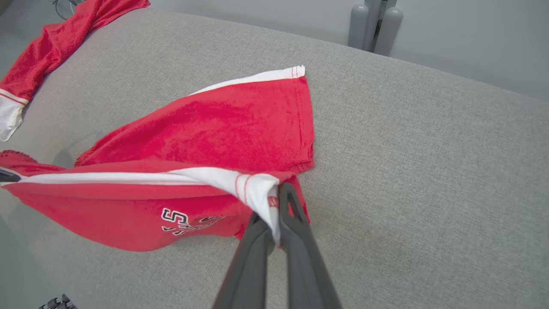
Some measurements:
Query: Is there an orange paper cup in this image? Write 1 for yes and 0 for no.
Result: 0
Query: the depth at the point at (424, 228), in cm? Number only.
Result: 19.5
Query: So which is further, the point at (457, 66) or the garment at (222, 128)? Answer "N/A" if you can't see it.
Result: point at (457, 66)
